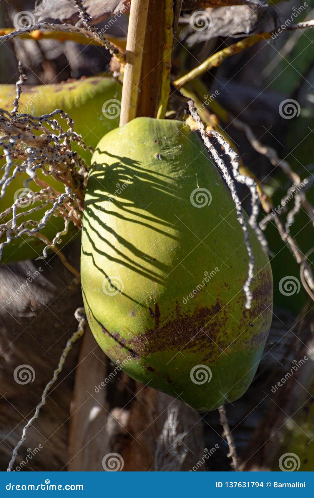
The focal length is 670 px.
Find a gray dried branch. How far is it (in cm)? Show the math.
Pixel: (51, 382)
Endpoints: (7, 470), (83, 309)
Apparent span = sqrt((83 - 7)^2 + (470 - 309)^2) = 178 px
Physical span ≈ 16.5 cm
Depth = focal length * physical span / apparent span = 670 * 16.5 / 178 = 62.1 cm
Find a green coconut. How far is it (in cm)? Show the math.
Pixel: (170, 267)
Endpoints: (131, 121), (210, 408)
Apparent span = sqrt((210 - 131)^2 + (408 - 121)^2) = 298 px
Physical span ≈ 22.9 cm
Depth = focal length * physical span / apparent span = 670 * 22.9 / 298 = 51.5 cm
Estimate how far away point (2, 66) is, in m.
0.772
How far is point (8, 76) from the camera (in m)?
0.768
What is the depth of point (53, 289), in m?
0.660
